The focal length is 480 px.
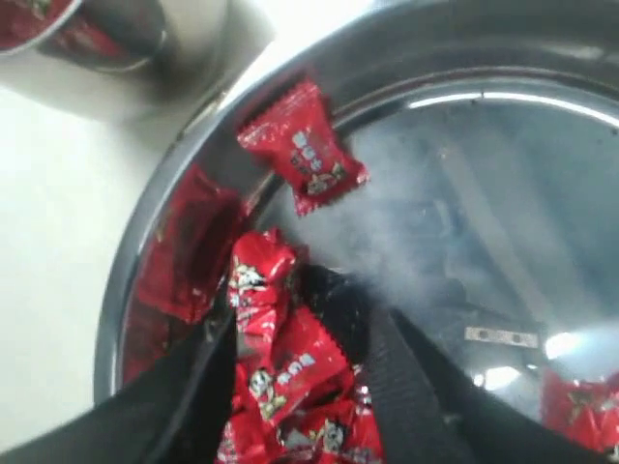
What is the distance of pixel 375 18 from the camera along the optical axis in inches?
5.33

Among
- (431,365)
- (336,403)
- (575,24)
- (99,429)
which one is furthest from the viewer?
(336,403)

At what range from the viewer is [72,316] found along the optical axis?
19.0 cm

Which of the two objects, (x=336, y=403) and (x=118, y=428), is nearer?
(x=118, y=428)

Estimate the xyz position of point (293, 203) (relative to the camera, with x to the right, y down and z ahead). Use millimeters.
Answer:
(-5, -3, 173)

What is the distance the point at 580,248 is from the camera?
0.155 meters

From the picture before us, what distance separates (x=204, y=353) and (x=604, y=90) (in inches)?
5.48

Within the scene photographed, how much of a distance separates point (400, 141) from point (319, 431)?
101mm

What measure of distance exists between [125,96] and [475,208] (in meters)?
0.118

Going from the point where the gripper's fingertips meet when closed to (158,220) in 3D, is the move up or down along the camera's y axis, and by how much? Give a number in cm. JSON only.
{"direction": "up", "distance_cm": 2.9}

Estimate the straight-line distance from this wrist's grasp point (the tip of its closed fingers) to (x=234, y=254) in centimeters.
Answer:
4.9

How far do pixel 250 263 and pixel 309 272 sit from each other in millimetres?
26

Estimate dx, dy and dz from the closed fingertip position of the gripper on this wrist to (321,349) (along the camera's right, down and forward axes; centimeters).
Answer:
(0.5, 1.5, 4.4)

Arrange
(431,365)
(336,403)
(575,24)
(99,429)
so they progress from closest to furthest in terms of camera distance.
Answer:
(99,429)
(431,365)
(575,24)
(336,403)

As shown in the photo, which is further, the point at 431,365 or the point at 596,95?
the point at 596,95

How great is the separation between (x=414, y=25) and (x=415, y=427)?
0.106 meters

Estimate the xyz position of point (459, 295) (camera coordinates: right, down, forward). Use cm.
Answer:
(5.1, 2.8, 16.2)

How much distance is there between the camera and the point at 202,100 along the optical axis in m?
0.179

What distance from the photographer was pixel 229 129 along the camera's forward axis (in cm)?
14.4

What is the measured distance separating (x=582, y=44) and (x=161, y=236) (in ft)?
0.448

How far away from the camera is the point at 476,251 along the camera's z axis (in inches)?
6.35

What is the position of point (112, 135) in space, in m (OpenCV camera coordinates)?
(-0.076, -0.030, 0.187)

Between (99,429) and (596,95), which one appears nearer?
(99,429)

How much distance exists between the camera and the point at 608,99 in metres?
0.149

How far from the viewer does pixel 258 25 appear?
176 millimetres

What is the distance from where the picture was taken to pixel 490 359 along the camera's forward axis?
0.159 meters

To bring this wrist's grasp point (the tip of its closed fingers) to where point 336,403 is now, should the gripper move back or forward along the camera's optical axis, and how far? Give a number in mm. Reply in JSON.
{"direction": "forward", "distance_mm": 37}
